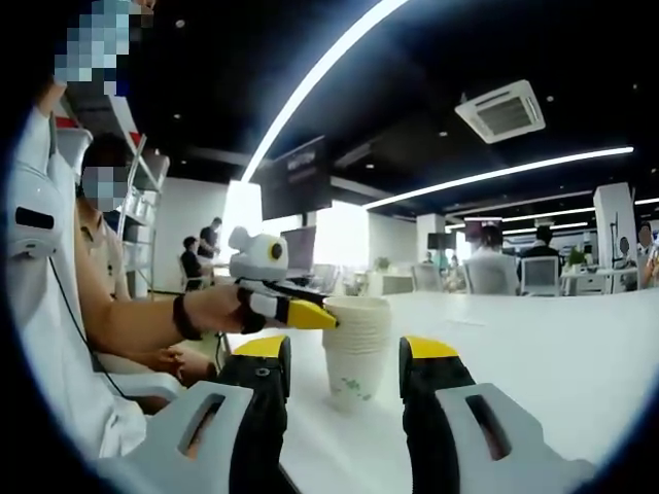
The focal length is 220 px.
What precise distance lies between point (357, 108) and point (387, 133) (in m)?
0.697

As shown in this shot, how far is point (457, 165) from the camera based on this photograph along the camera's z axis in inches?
138.98

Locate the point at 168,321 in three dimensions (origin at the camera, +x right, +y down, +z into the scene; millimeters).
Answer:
(-259, 122, 234)

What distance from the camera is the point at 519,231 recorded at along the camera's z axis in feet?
15.296

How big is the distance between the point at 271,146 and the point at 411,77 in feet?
8.728

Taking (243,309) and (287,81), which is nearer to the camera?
(243,309)

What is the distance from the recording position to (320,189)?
1.021 m

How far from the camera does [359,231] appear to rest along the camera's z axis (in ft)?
20.094

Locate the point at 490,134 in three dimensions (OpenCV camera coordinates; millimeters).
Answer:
(1915, -1360, 2054)

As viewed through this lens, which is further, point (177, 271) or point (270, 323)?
point (177, 271)

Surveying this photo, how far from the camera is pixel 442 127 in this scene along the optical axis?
2.618 m

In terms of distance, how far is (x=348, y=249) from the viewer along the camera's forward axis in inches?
233.12

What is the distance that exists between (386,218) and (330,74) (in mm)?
4748

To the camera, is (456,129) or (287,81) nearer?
(287,81)

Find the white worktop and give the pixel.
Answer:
[577,350]

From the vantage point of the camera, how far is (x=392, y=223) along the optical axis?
6.343 meters

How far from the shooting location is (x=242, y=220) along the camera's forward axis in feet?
15.870

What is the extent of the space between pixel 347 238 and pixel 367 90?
417.2 cm
